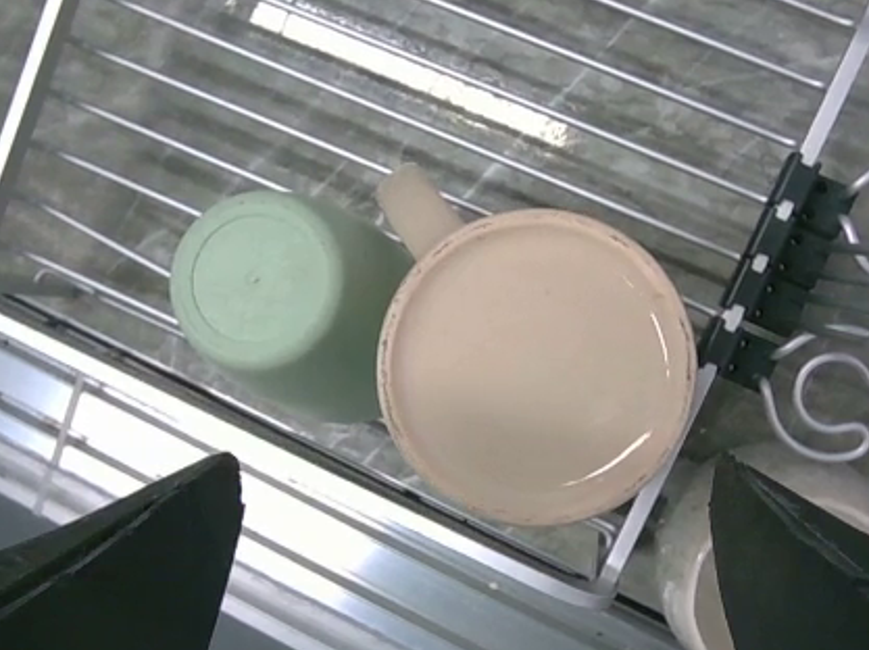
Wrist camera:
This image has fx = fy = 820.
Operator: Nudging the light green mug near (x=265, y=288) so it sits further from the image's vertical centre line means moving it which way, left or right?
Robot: left
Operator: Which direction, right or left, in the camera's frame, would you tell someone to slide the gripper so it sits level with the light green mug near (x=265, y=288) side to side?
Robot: left
